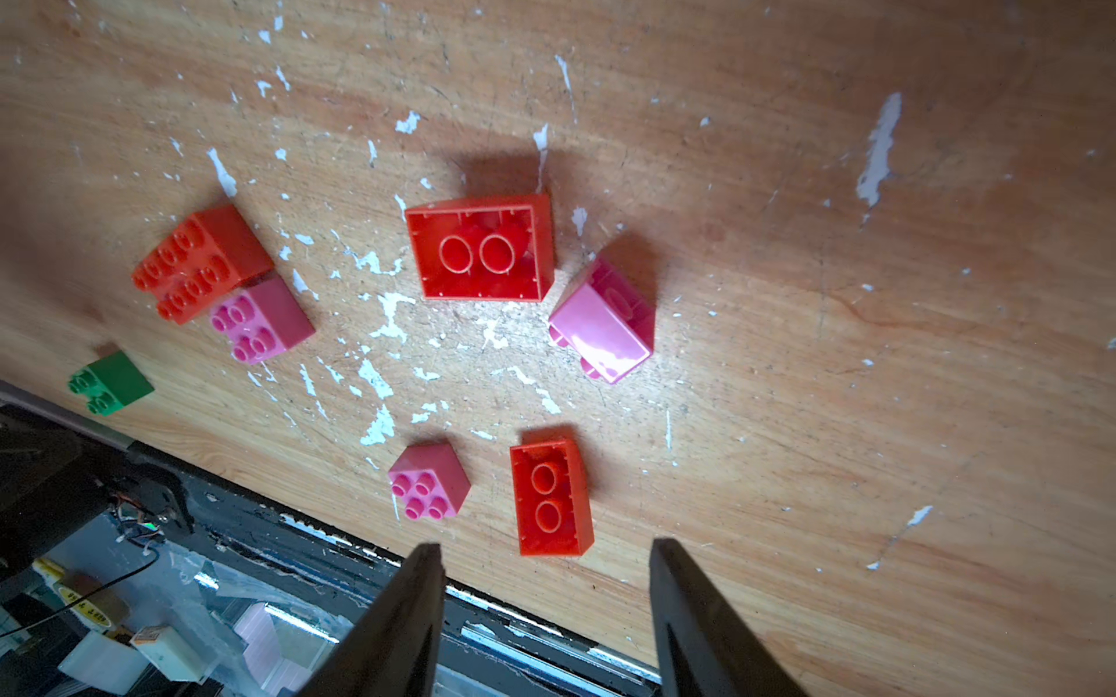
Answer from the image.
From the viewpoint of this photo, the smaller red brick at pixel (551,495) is 19 centimeters away.
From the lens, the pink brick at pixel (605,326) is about 13 centimeters away.
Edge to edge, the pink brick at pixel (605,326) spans 3 centimeters.
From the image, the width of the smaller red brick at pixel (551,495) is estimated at 4 centimeters.
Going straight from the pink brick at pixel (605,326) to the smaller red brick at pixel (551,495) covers 10 centimeters.
